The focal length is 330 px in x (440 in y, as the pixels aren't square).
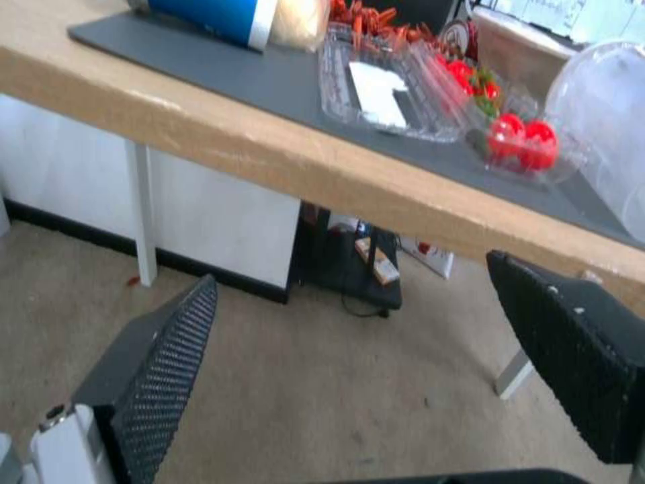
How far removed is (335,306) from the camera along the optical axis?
118.1cm

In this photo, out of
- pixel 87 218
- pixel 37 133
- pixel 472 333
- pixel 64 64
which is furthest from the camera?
pixel 472 333

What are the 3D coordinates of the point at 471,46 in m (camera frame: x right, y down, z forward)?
(0.188, -0.190, 0.407)

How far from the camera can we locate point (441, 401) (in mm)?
1040

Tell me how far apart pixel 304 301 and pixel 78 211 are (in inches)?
29.73

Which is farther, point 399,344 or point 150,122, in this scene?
point 399,344

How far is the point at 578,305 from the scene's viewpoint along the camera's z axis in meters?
0.08

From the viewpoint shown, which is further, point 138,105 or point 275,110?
point 275,110

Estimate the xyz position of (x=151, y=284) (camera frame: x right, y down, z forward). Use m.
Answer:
(-0.542, 0.087, 1.030)

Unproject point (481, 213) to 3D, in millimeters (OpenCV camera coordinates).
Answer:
(99, -16, 204)

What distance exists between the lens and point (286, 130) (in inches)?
8.00

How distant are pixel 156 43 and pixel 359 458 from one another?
843 millimetres

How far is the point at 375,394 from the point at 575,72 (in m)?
0.83

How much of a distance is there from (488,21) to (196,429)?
836 millimetres

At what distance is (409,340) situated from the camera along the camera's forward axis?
1.17 meters

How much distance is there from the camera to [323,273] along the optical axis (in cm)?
116.1

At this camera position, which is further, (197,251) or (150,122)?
(197,251)

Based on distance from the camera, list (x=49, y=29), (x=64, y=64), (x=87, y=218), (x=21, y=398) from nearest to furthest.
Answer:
(x=64, y=64), (x=49, y=29), (x=21, y=398), (x=87, y=218)

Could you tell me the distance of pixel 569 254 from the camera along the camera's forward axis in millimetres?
204

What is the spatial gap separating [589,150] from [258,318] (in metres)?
0.93

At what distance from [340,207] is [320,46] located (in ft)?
0.62

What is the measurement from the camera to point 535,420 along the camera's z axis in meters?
1.09

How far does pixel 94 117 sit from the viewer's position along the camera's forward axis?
188mm
